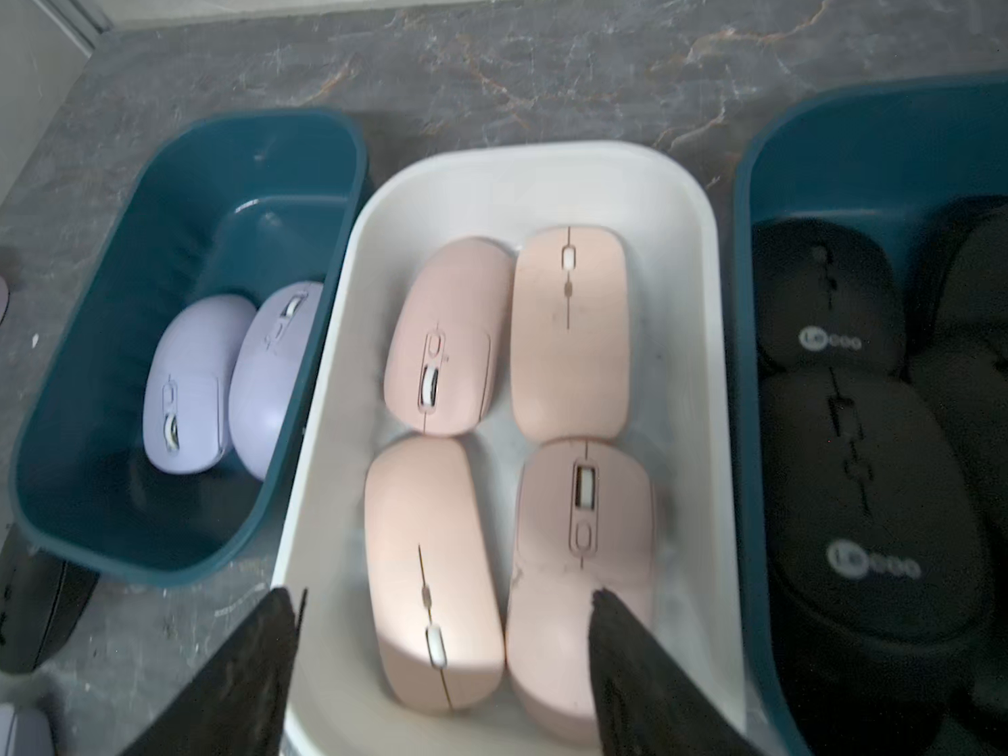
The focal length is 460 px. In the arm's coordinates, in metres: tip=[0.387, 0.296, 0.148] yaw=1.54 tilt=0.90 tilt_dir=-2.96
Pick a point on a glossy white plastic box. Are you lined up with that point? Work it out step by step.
Glossy white plastic box: pixel (525, 176)
Where the gripper would land if lowered vertically: (512, 588)
Error right in the picture ≈ 0.019 m
Error up in the picture ≈ 0.166 m
Picture right, in the arm's axes = (cos(yaw), sin(yaw)) = (cos(1.54), sin(1.54)) = (0.031, 1.000)
Picture up, in the arm's axes = (-sin(yaw), cos(yaw)) = (-1.000, 0.031)
Move = error right × picture right + error up × picture up = 0.019 × (0.031, 1.000) + 0.166 × (-1.000, 0.031) = (-0.165, 0.024) m
Target = tip + move = (0.387, 0.296) + (-0.165, 0.024) = (0.222, 0.320) m
Length of the move = √((-0.165)² + 0.024²) = 0.167 m
Lined up (within 0.02 m)? 0.167 ≥ 0.02, so no
